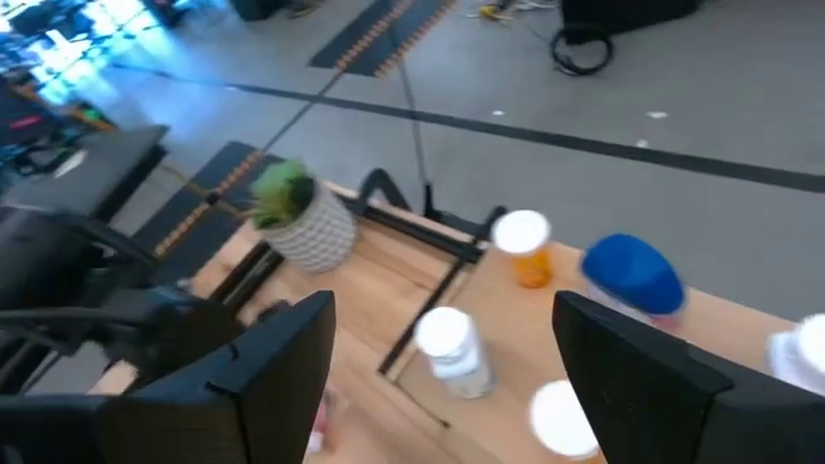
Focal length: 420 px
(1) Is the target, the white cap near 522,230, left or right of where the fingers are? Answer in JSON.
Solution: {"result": "right"}
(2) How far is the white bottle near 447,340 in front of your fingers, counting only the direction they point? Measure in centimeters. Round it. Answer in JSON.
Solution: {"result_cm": 16}
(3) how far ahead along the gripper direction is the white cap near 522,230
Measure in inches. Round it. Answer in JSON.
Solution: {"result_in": 10}
